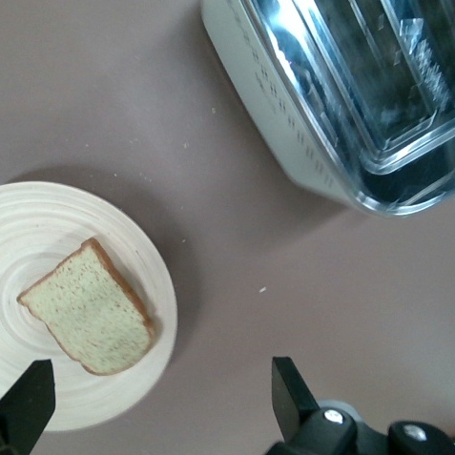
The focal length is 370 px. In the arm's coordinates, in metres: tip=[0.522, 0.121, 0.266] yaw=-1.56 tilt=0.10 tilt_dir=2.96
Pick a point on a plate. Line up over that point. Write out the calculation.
Plate: at (8, 234)
Going straight down, the gripper lands at: (179, 233)
Offset right in the picture ≈ -0.187 m
Offset up in the picture ≈ 0.005 m
Picture right, in the arm's axes = (cos(yaw), sin(yaw)) = (cos(-1.56), sin(-1.56)) = (0.011, -1.000)
Picture up, in the arm's axes = (-sin(yaw), cos(yaw)) = (1.000, 0.011)
Move = offset right · picture right + offset up · picture up = -0.187 · (0.011, -1.000) + 0.005 · (1.000, 0.011) = (0.003, 0.187) m
Goal = tip + move = (0.522, 0.121) + (0.003, 0.187) = (0.525, 0.308) m
Length of the move = √(0.003² + 0.187²) = 0.187 m
Lined up before moving (within 0.02 m)? 0.187 ≥ 0.02, so no
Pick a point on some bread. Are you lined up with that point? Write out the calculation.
Bread: at (93, 312)
Going straight down, the gripper lands at: (179, 233)
Offset right in the picture ≈ -0.096 m
Offset up in the picture ≈ -0.082 m
Picture right, in the arm's axes = (cos(yaw), sin(yaw)) = (cos(-1.56), sin(-1.56)) = (0.011, -1.000)
Picture up, in the arm's axes = (-sin(yaw), cos(yaw)) = (1.000, 0.011)
Move = offset right · picture right + offset up · picture up = -0.096 · (0.011, -1.000) + (-0.082) · (1.000, 0.011) = (-0.083, 0.095) m
Goal = tip + move = (0.522, 0.121) + (-0.083, 0.095) = (0.439, 0.216) m
Length of the move = √((-0.083)² + 0.095²) = 0.126 m
Lined up (within 0.02 m)? 0.126 ≥ 0.02, so no
